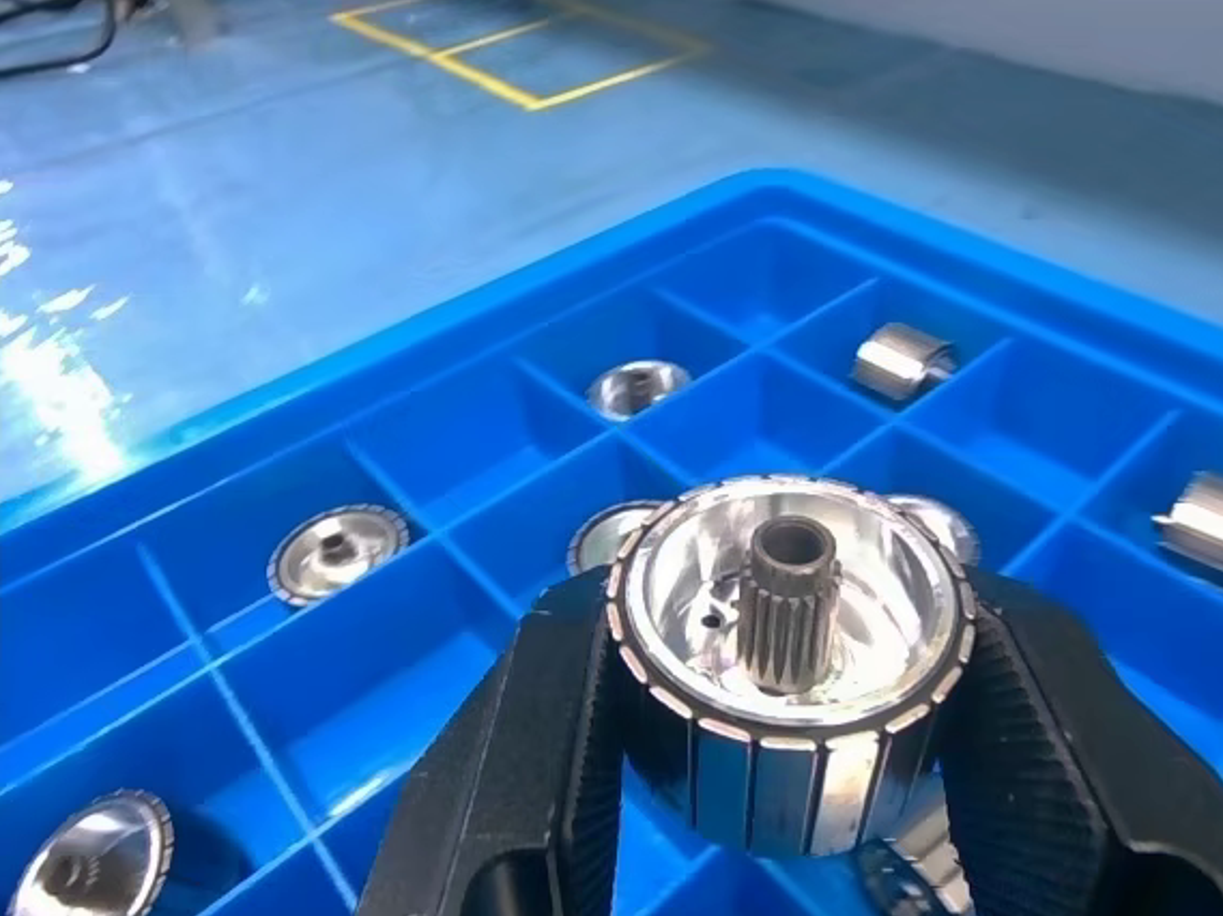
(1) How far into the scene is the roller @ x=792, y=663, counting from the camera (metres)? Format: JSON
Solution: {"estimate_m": 0.079}
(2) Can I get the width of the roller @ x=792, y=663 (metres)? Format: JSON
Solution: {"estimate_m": 0.030}
